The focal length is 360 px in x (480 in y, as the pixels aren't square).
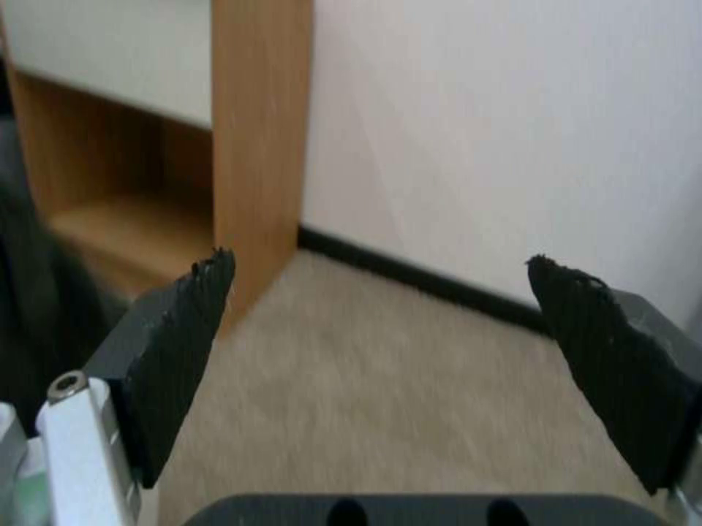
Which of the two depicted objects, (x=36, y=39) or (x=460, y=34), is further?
(x=460, y=34)

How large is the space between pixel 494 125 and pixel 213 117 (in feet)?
1.704

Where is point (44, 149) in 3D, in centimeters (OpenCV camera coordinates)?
(-55.6, -15.8, 63.9)

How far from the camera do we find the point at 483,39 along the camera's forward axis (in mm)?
665

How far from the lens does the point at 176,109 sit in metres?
0.508

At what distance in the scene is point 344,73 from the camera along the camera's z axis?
0.750 metres

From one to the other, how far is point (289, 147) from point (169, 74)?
0.910 ft

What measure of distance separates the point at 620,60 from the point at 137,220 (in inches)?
36.39

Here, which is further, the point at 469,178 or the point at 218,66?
the point at 469,178

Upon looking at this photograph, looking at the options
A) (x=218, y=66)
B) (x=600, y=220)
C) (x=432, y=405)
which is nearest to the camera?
(x=218, y=66)

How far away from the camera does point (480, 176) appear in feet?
2.411

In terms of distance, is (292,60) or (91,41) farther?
(292,60)

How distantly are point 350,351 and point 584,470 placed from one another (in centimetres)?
39.2

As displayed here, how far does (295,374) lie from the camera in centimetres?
58.2

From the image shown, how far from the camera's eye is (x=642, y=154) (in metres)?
0.645

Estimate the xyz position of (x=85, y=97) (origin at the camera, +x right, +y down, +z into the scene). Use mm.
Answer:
(-519, -246, 687)

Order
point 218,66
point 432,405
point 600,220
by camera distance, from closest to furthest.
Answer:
1. point 218,66
2. point 432,405
3. point 600,220

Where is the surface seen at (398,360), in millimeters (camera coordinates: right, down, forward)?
(85, 131, 650)

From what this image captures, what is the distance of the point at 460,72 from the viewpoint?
2.268 ft

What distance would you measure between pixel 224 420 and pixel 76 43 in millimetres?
464

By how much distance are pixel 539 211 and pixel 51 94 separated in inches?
36.80

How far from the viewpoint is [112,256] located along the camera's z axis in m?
0.638

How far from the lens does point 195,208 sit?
77.9 centimetres
